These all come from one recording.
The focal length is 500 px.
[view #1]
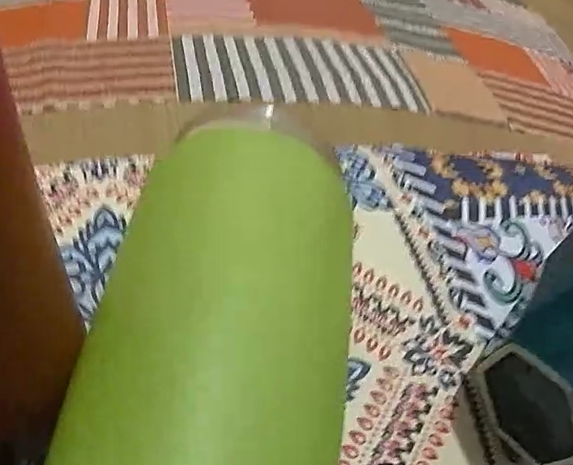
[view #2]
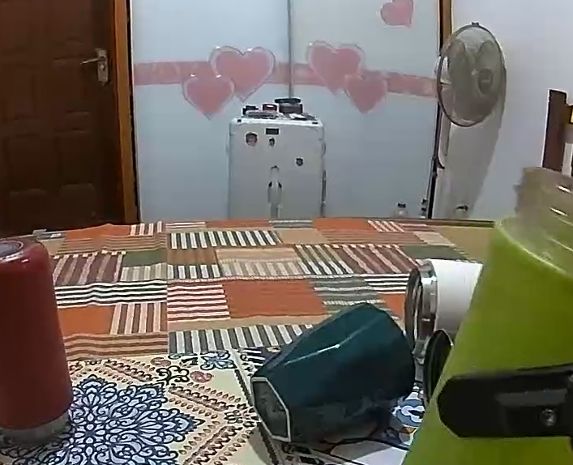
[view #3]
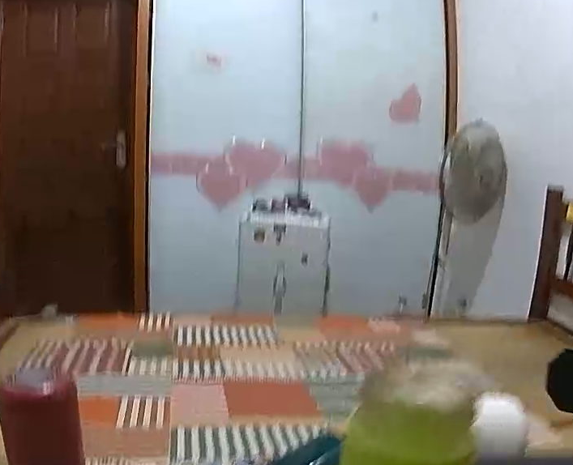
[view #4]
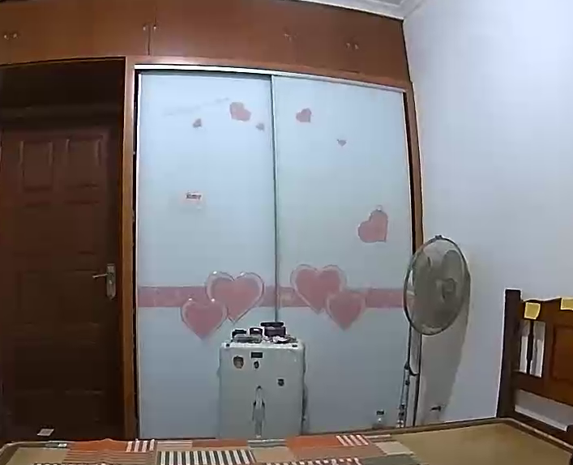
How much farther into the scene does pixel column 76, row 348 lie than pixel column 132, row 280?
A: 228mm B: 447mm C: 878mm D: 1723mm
B: 447mm
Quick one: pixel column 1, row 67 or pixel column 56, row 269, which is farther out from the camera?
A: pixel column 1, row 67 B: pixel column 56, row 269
B: pixel column 56, row 269
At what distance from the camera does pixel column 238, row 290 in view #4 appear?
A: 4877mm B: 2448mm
B: 2448mm
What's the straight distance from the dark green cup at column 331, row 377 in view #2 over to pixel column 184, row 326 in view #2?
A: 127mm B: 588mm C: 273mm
B: 588mm
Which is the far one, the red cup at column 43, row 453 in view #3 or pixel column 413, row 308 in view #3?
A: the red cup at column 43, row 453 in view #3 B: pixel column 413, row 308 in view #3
B: pixel column 413, row 308 in view #3
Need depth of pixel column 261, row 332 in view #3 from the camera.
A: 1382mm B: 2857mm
A: 1382mm
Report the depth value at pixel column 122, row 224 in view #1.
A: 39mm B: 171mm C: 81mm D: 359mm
B: 171mm
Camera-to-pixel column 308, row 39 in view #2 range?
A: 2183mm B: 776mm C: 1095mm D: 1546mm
A: 2183mm
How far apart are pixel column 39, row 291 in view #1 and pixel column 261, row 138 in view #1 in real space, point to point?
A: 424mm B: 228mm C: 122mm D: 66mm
D: 66mm
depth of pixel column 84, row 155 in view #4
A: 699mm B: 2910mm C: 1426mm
B: 2910mm
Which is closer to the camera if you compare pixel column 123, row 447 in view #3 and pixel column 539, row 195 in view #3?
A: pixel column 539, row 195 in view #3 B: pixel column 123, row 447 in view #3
B: pixel column 123, row 447 in view #3
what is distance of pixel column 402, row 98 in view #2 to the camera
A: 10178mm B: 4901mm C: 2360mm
C: 2360mm
